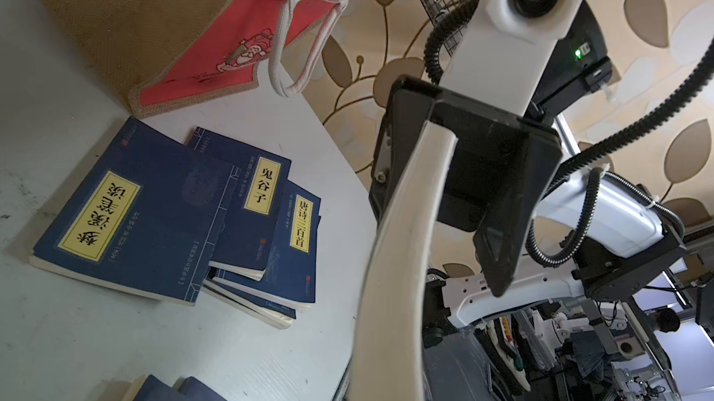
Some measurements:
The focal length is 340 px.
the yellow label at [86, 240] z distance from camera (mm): 301
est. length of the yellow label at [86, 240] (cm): 8
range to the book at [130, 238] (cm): 33
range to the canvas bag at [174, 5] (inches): 13
